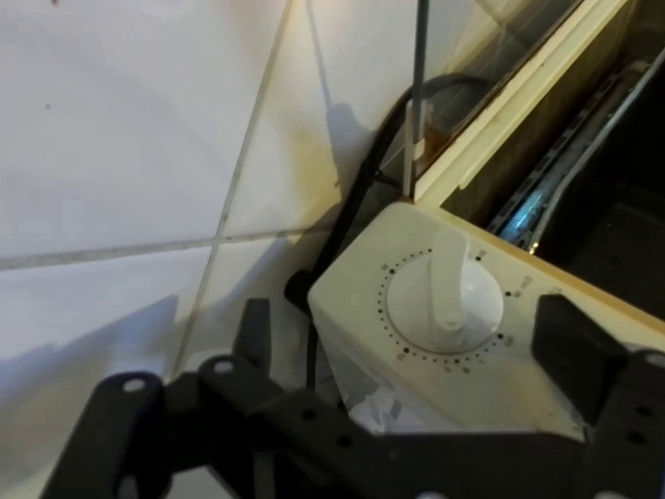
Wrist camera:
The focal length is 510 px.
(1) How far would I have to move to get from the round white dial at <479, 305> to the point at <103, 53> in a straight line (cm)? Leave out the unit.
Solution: 13.7
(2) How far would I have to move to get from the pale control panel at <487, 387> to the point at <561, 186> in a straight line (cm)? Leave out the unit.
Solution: 23.5
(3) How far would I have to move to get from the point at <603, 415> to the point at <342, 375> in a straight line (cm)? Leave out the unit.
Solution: 13.5
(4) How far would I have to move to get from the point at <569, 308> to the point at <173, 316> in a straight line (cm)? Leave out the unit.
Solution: 12.3
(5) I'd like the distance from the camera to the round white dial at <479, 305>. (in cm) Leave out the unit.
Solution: 17.8
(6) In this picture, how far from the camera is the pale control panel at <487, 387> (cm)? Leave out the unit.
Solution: 16.5
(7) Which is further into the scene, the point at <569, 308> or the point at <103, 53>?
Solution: point at <569, 308>
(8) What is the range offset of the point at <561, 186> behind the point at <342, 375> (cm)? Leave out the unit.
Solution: 13.8
